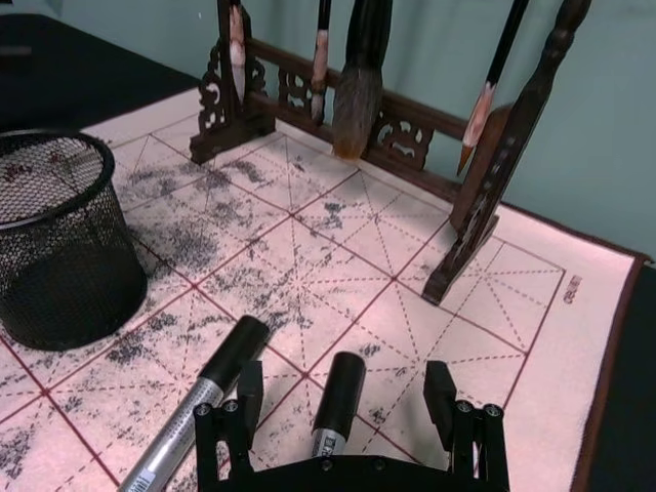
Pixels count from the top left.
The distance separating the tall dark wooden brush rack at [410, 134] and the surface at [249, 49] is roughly 16 centimetres.
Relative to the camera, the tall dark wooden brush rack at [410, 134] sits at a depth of 28 centimetres.
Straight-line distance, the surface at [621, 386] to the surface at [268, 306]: 22 centimetres.
